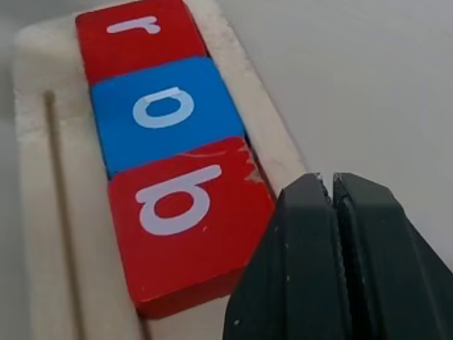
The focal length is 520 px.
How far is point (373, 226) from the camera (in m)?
0.075
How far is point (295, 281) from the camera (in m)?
0.066
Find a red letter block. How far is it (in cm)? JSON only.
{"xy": [194, 210], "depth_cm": 10.3}
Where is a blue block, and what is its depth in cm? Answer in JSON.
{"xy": [173, 108], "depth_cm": 12.3}
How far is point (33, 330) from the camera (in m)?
0.098
